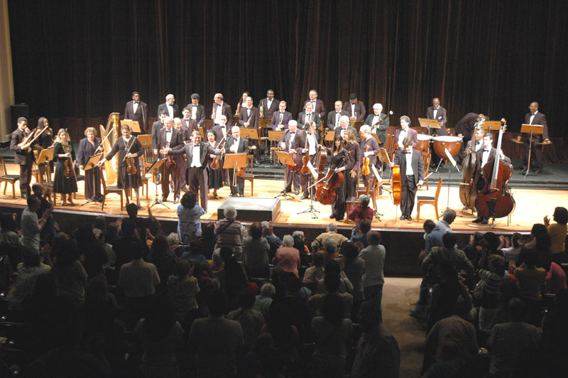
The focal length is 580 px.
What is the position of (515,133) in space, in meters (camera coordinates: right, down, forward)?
(5.54, -1.34, 13.94)

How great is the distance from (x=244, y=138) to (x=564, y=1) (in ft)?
26.5

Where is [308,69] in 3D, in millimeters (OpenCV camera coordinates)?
(619, -3003, 14672)

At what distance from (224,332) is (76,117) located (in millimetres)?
13784

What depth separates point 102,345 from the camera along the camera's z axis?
423cm

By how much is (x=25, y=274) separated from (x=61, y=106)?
12.4 meters

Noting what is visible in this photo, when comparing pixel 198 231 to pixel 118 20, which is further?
pixel 118 20

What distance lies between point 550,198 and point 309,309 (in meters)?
8.02

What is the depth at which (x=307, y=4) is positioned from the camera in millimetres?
14547

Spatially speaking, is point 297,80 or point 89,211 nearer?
point 89,211

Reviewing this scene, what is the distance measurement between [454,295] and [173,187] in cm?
721

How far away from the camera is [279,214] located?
9.70 metres

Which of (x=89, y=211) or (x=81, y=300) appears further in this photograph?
(x=89, y=211)

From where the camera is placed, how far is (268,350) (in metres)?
3.63

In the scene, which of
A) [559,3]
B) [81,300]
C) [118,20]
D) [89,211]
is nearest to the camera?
[81,300]

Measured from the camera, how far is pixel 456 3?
13.8m

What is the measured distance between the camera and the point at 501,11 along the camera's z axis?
13.6 meters

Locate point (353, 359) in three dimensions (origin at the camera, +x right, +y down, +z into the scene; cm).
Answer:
(56, 137, 466)

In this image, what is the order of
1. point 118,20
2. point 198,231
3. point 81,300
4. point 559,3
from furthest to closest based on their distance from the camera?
point 118,20 > point 559,3 > point 198,231 > point 81,300

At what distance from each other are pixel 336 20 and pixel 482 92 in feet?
13.0

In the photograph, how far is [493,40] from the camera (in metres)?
13.8

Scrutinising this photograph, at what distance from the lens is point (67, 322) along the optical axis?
3.61 metres

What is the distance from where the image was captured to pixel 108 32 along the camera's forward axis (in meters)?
16.0
